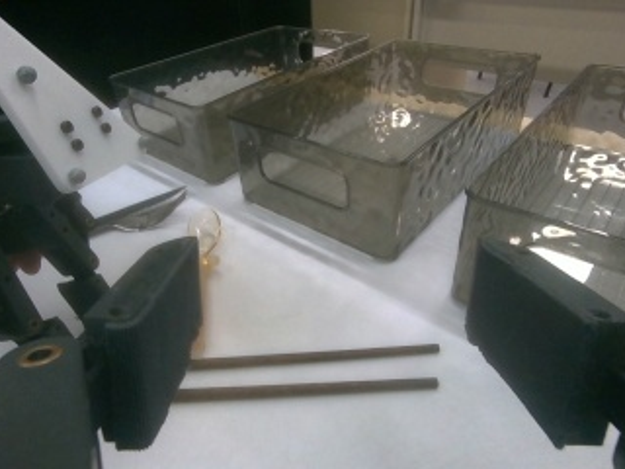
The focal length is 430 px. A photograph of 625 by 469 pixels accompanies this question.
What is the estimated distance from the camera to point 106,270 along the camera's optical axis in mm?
304

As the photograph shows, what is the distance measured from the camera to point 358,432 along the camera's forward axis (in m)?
0.202

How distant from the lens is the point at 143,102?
15.64 inches

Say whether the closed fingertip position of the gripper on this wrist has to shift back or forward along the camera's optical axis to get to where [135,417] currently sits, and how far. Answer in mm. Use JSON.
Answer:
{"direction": "back", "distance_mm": 47}

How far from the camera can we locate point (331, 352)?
0.238m

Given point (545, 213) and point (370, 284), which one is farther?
point (545, 213)

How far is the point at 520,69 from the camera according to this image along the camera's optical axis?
0.412 m

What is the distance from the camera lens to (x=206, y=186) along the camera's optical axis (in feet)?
1.289

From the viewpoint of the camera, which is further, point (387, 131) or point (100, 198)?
point (387, 131)

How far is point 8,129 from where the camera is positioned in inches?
5.71

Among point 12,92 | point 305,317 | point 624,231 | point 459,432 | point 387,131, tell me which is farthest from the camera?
point 387,131

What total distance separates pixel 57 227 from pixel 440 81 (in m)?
0.411

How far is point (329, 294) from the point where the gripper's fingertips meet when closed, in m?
0.166

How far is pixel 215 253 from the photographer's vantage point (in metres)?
0.315

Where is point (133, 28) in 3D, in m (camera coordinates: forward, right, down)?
(0.674, -0.290, -0.335)

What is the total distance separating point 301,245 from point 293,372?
0.358ft

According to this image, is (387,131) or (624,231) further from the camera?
(387,131)

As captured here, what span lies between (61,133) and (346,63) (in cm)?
32.8

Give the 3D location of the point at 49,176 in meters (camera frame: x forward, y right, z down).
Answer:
(0.153, -0.098, -0.021)

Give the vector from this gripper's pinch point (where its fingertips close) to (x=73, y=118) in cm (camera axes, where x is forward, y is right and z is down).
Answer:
(5.1, -9.9, -5.5)

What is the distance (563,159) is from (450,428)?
0.984 ft

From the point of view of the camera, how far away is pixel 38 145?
0.486 feet

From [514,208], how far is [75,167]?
19.6cm

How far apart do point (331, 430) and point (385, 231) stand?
5.10 inches

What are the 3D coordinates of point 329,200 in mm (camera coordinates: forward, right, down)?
(324, 12, -26)

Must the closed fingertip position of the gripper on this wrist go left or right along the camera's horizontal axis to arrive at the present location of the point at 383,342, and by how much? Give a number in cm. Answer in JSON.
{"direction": "right", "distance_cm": 3.6}

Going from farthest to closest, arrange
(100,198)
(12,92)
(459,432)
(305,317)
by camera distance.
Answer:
(100,198) → (305,317) → (459,432) → (12,92)
